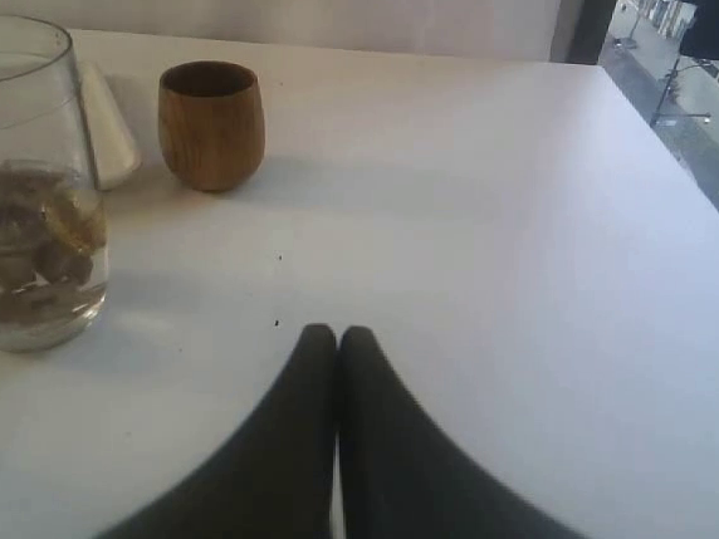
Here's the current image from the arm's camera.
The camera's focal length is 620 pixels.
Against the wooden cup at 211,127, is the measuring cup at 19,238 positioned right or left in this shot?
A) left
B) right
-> A)
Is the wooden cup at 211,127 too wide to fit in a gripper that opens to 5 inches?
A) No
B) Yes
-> A)
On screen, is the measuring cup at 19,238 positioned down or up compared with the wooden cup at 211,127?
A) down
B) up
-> A)
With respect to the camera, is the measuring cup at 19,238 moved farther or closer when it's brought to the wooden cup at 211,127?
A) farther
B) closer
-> A)
